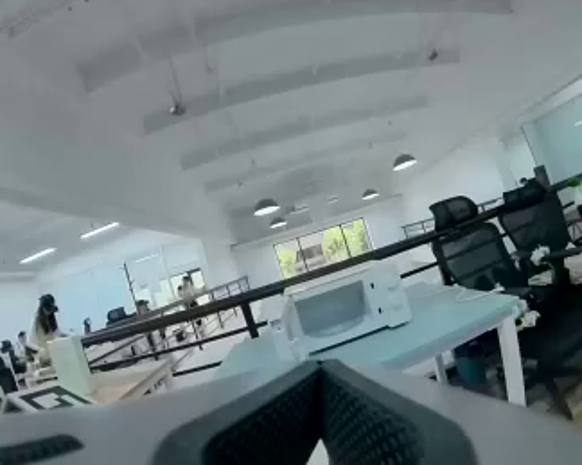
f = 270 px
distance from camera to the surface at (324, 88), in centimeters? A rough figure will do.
420
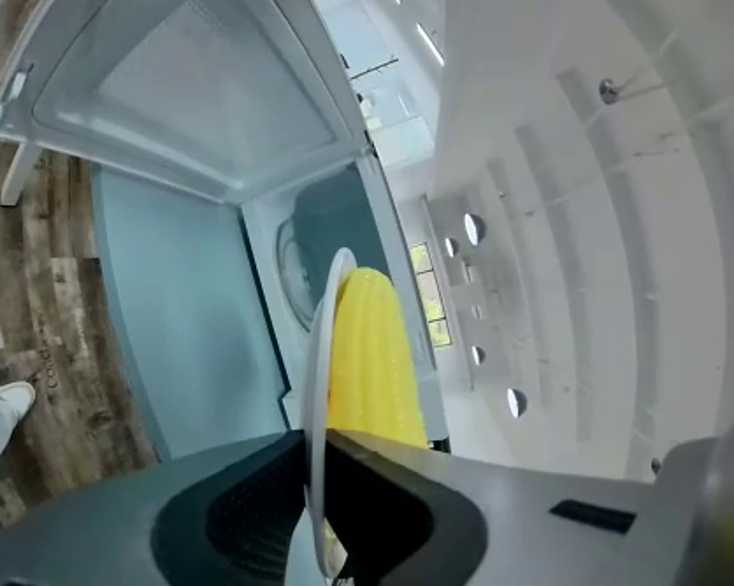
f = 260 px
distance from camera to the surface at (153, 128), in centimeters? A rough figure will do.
18
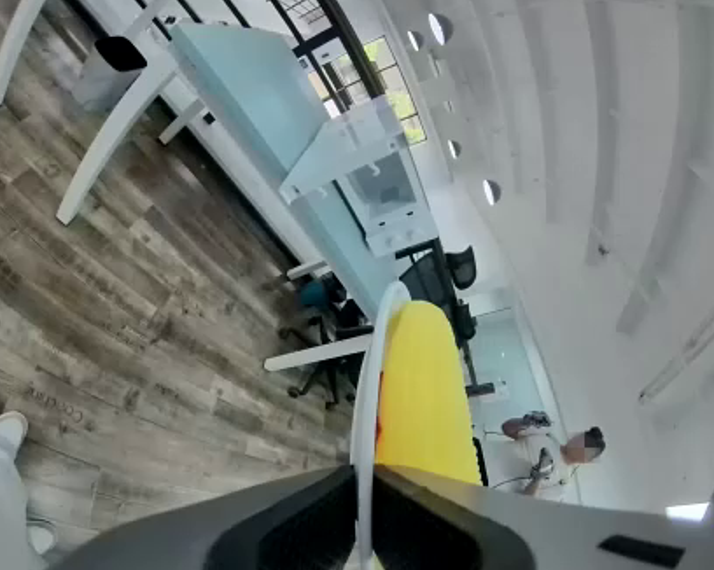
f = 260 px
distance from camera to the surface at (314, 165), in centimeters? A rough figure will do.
50
